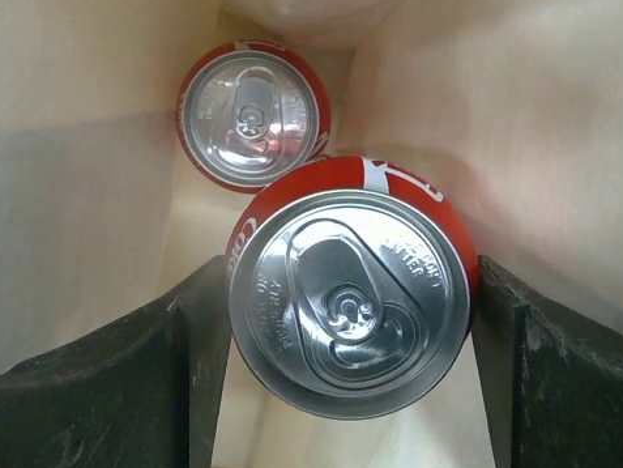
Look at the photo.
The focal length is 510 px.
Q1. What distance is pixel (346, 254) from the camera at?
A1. The depth is 4.8 in.

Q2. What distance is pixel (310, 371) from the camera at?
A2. The depth is 5.0 in.

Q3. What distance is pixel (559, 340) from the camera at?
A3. The depth is 3.2 in.

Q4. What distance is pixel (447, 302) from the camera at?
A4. The depth is 4.8 in.

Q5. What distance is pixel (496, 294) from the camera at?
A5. The depth is 4.4 in.

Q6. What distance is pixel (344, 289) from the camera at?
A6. The depth is 4.8 in.

